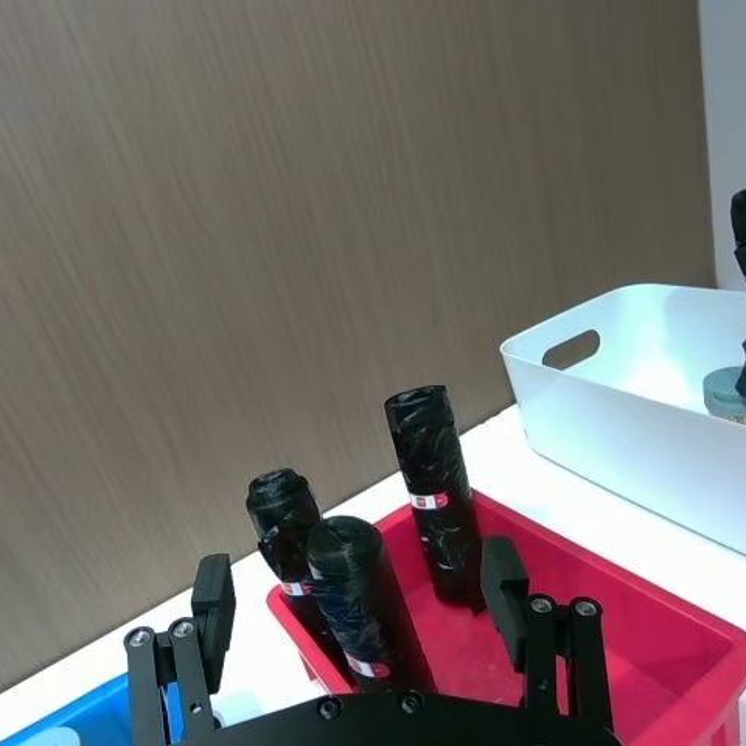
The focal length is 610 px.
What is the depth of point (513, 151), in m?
0.67
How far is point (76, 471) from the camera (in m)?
0.52
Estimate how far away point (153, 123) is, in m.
0.50
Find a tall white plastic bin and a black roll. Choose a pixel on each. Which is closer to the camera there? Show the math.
Tall white plastic bin: at (620, 418), depth ≈ 46.8 cm
Black roll: at (355, 583), depth ≈ 29.8 cm
Comparison: 29.8 < 46.8
Closer to the camera: black roll
